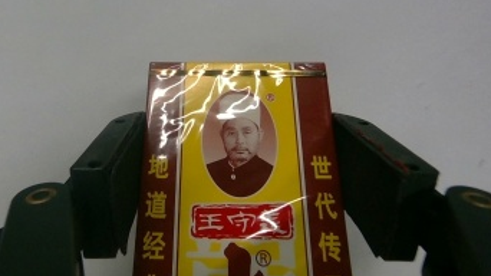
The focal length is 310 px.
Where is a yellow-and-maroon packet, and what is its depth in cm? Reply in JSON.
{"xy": [241, 227], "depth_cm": 8.7}
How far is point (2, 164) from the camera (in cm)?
12.1
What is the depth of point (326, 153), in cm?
8.3
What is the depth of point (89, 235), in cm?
6.9
